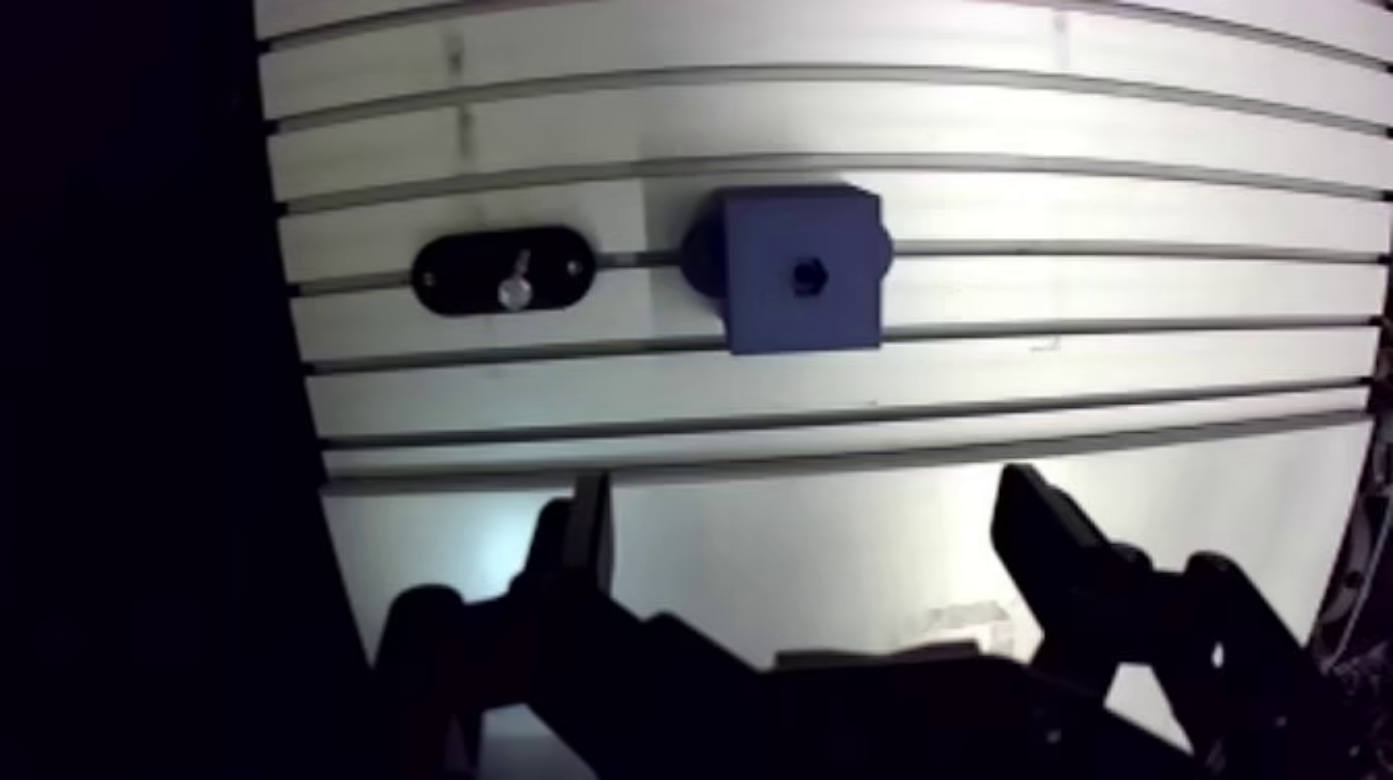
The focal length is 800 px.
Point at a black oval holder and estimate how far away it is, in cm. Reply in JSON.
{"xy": [566, 266], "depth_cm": 42.8}
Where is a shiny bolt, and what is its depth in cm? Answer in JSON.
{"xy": [513, 289], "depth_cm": 38.7}
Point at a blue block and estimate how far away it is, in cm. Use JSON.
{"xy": [788, 322], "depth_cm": 37.6}
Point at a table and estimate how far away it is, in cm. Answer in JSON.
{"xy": [1035, 127], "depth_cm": 40.7}
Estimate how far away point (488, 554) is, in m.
0.486
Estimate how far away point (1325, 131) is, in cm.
39.4
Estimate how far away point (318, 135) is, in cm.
40.9
